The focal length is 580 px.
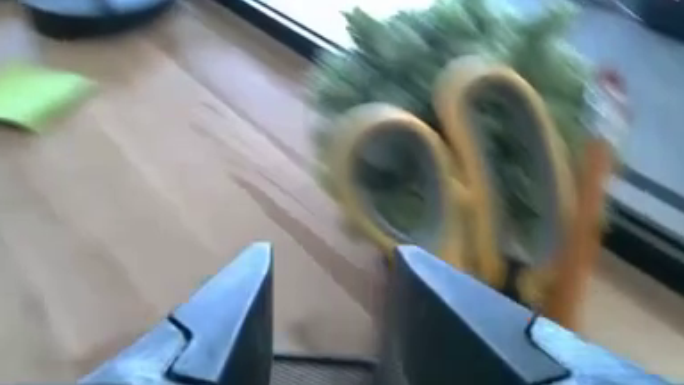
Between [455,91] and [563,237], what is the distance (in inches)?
2.29

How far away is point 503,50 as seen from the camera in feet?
0.792

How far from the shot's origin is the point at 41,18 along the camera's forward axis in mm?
504

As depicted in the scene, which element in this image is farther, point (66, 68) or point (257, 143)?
point (66, 68)

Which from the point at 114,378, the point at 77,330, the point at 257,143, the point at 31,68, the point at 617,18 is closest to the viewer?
the point at 114,378

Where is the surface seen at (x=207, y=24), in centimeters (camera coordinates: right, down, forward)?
(-13.2, -16.5, 55.1)

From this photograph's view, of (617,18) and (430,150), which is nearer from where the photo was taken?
(430,150)

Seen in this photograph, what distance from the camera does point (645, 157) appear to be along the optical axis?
6.264 feet

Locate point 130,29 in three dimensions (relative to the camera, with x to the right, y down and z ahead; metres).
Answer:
(-0.200, -0.154, 0.525)

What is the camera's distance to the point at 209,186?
36.9cm

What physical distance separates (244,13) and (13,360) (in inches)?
15.63

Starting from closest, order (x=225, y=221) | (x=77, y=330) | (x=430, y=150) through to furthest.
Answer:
(x=430, y=150), (x=77, y=330), (x=225, y=221)

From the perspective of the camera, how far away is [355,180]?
18.6 centimetres

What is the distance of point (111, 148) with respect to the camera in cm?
39.1

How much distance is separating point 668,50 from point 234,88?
253.0 centimetres

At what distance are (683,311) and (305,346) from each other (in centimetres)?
20.0

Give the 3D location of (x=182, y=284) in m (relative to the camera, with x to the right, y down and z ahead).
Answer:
(-0.086, 0.049, 0.308)

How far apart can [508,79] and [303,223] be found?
0.606ft

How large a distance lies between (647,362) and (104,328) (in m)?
0.266

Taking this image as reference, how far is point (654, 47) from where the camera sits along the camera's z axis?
2515 millimetres

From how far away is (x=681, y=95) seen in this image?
2.229 meters

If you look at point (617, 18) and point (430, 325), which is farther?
point (617, 18)

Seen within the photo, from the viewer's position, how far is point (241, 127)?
1.386ft
